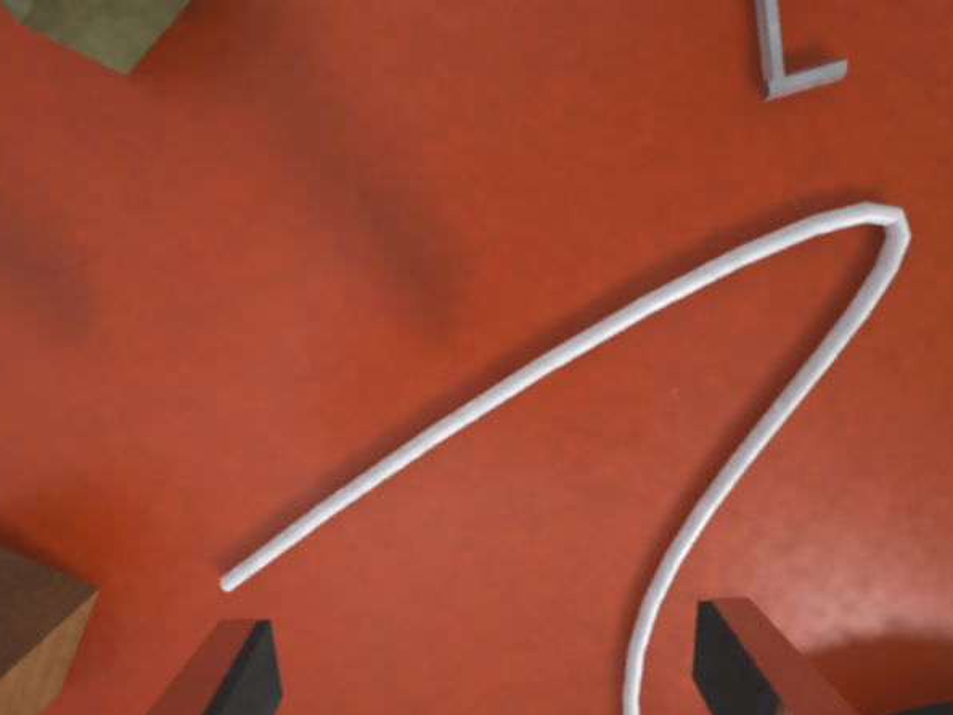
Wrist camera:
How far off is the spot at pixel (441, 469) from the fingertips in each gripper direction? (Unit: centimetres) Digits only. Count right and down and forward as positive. [-1.0, -1.2, 4.6]
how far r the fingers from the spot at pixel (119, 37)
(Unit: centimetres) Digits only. 13.0
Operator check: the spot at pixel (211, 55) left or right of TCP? left
